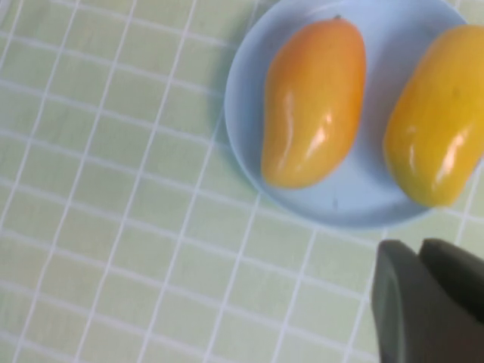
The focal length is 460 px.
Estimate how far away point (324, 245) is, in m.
0.344
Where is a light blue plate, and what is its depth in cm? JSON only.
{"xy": [358, 197], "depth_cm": 34.2}
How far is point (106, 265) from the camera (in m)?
0.361
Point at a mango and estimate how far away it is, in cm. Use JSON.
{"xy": [314, 81], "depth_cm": 29.8}
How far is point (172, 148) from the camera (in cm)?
36.3
